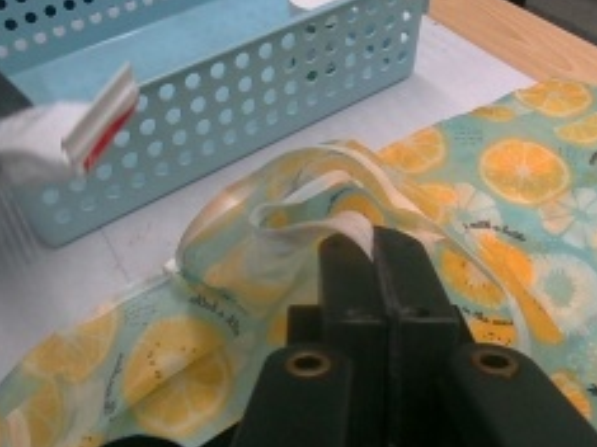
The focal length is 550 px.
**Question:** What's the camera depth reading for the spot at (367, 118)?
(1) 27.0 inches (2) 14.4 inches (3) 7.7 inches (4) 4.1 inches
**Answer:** (2) 14.4 inches

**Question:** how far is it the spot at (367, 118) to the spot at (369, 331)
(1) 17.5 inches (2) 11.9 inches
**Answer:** (2) 11.9 inches

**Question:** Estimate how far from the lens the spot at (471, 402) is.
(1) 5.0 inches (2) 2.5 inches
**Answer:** (2) 2.5 inches

